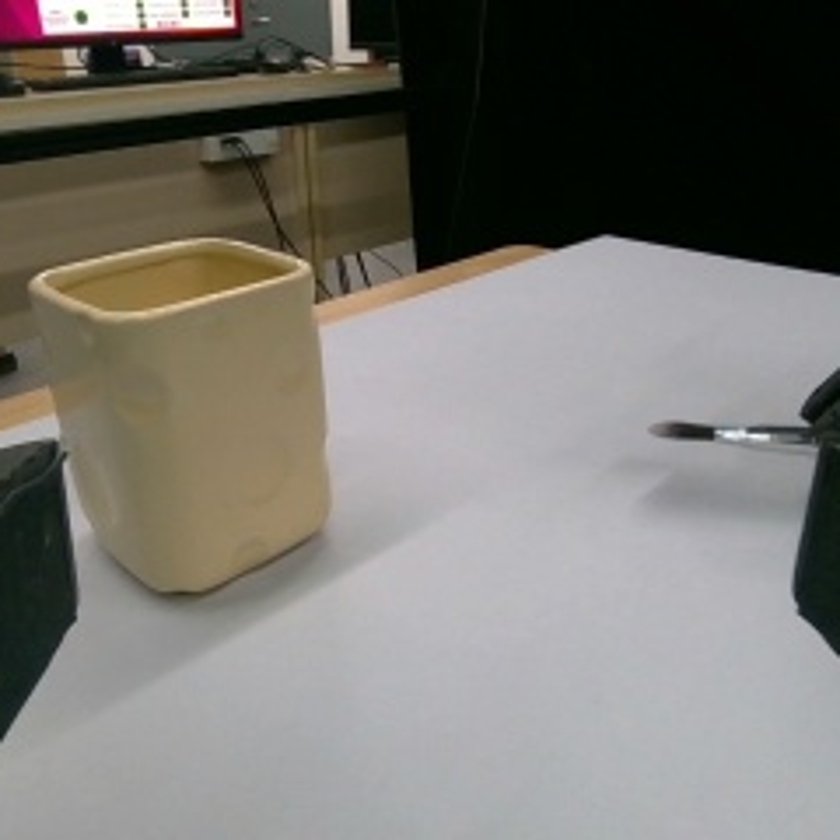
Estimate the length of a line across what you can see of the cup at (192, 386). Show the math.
True size ≈ 13.1 cm
Endpoints: (162, 247), (234, 575)
Apparent size = √((234 − 162)² + (575 − 247)²) = 336 px
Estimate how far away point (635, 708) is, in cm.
22.1
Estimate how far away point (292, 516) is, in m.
0.29
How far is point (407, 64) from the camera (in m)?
1.52
